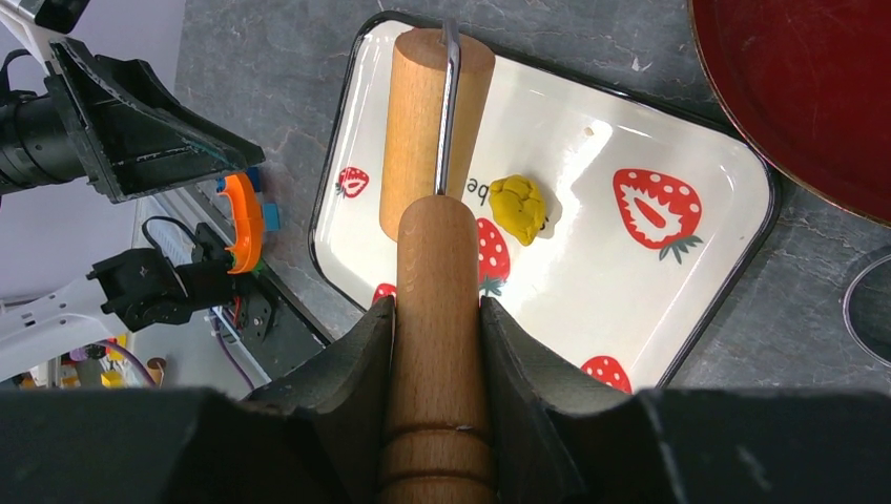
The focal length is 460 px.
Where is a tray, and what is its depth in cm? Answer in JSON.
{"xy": [660, 188], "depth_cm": 28.6}
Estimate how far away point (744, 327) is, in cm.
27.2
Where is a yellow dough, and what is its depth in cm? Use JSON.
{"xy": [515, 194], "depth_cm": 31.9}
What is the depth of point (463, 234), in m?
0.148
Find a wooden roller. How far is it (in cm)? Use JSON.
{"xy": [418, 51], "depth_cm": 16.8}
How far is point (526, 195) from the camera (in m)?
0.321
